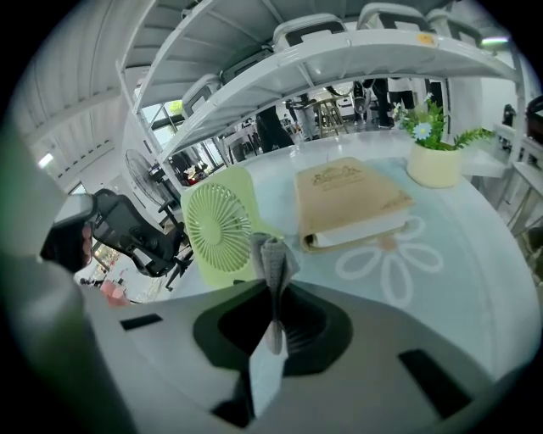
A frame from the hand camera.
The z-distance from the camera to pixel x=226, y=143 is 191.6cm.
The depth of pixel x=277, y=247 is 9.2cm.
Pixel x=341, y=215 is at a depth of 15.3cm.
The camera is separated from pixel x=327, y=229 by 14.8cm.
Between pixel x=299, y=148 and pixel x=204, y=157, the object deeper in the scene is pixel x=204, y=157.
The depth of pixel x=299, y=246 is 19.7cm.
